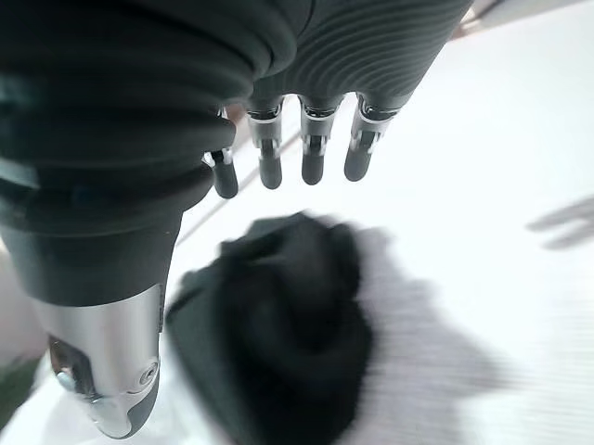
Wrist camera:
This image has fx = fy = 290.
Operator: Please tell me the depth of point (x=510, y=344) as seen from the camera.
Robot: Approximately 0.138 m.
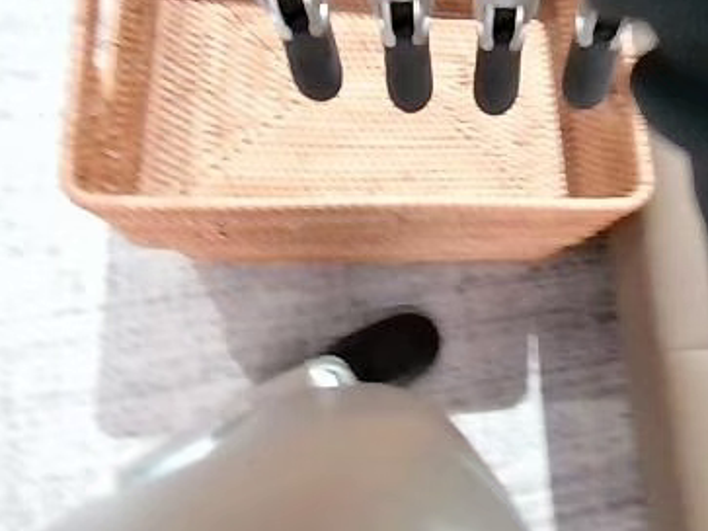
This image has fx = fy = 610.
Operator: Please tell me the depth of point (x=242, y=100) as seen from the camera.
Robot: Approximately 0.533 m.
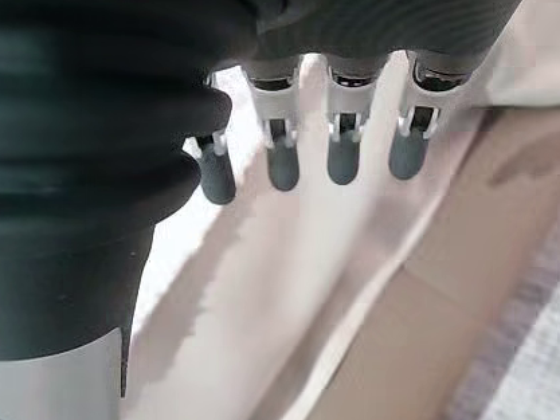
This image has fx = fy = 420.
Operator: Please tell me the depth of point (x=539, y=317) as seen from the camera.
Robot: Approximately 0.459 m.
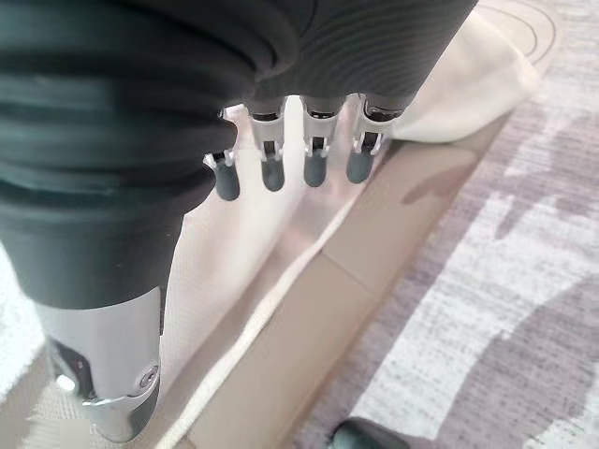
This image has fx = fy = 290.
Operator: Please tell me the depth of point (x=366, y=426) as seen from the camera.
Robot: Approximately 0.403 m.
